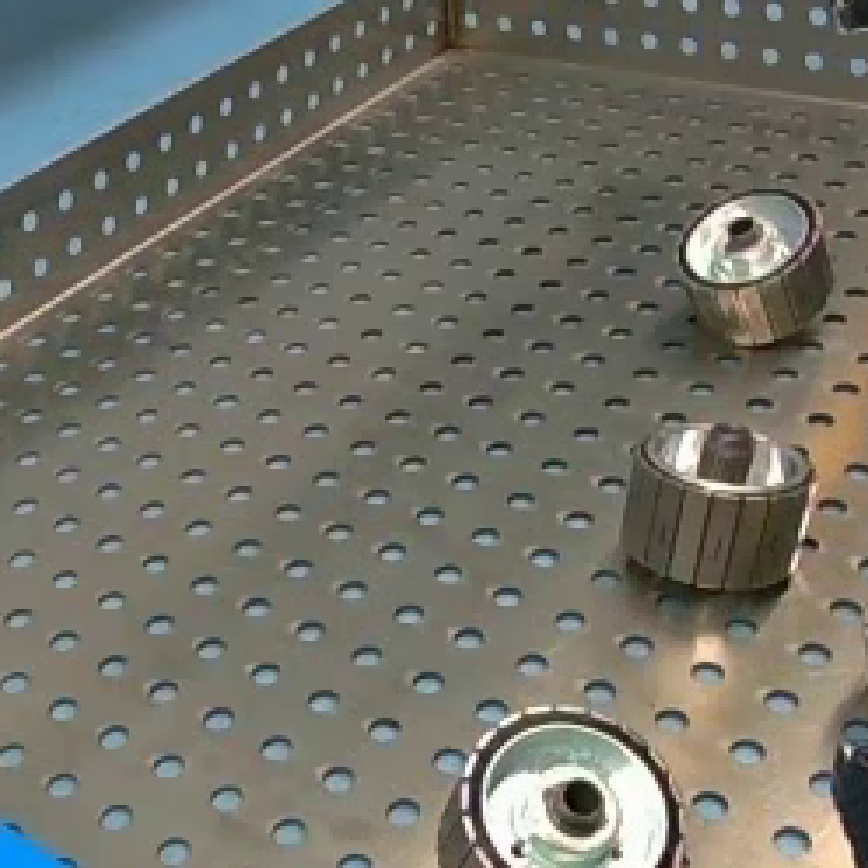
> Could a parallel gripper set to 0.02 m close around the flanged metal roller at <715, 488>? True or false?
False
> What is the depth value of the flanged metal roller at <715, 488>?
28.5 cm
